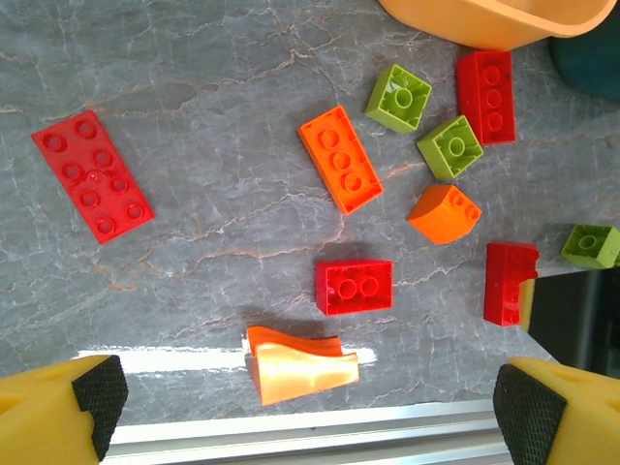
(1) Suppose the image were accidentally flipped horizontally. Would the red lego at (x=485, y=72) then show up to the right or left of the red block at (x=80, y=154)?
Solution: left
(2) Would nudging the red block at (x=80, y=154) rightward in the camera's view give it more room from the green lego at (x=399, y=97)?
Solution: no
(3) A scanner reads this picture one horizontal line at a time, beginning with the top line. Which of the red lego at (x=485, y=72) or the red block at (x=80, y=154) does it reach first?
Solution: the red lego
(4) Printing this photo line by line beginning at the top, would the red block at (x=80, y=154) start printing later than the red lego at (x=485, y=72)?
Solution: yes
